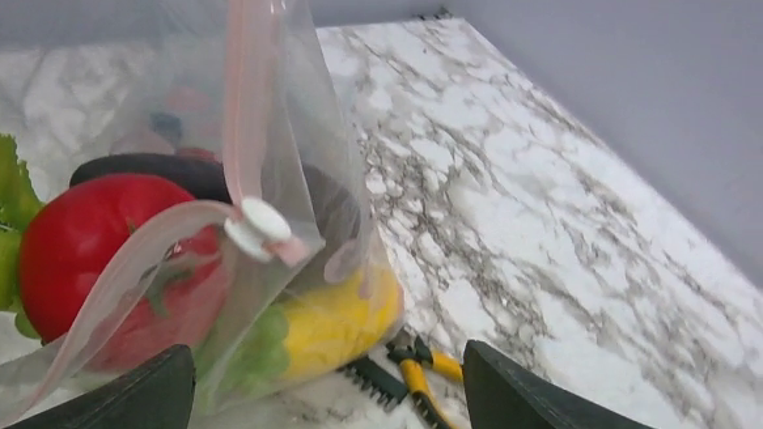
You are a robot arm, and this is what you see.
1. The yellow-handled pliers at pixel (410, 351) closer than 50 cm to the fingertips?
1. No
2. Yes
2. Yes
